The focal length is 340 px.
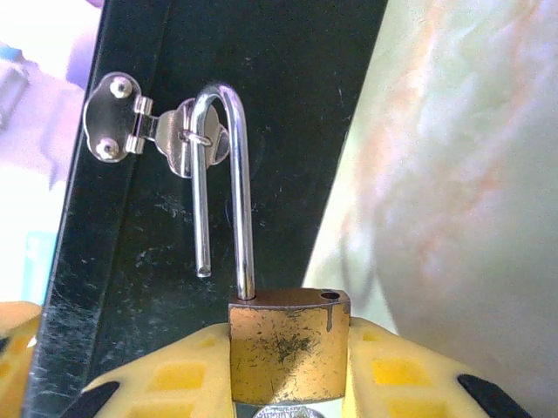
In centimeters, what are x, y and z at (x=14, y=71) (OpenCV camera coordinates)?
(-27.1, -14.0, 34.1)

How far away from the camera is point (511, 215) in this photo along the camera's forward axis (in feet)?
0.247

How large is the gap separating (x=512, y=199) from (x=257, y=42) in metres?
0.085

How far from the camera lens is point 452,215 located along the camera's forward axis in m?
0.087

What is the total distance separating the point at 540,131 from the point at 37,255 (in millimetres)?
387

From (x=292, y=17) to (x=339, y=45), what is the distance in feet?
0.069

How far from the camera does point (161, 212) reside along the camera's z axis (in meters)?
0.109

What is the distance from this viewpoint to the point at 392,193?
10.6 cm

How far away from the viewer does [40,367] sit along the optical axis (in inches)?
4.10

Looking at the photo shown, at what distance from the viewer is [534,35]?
0.257 feet

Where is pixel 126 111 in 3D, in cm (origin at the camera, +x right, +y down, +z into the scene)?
(-4.3, -2.7, 9.4)

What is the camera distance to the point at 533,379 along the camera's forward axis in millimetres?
67

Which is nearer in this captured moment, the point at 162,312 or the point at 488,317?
the point at 488,317

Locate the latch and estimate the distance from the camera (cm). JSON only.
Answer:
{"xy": [131, 131], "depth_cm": 9.5}

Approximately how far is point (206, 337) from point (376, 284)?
5.3 cm

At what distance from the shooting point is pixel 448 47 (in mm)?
98

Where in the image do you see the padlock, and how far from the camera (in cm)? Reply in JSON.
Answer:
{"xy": [288, 344], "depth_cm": 8.0}

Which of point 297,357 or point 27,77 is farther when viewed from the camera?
point 27,77
